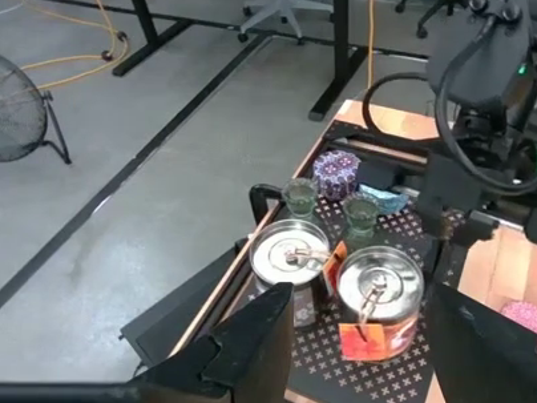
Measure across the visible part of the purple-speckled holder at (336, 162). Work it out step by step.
Real span: about 6.7 cm
Edge pixels: (336, 150), (336, 200)
Span in pixels = 200 - 150 = 50 px
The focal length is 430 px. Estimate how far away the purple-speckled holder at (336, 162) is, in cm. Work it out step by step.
Depth = focal length * real span / span in pixels = 430 * 6.7 / 50 = 57.6 cm
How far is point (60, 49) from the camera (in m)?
2.899
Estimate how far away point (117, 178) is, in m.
2.036
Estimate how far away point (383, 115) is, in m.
0.901
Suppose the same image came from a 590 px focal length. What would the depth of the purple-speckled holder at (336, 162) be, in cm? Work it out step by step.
Depth = focal length * real span / span in pixels = 590 * 6.7 / 50 = 79.1 cm
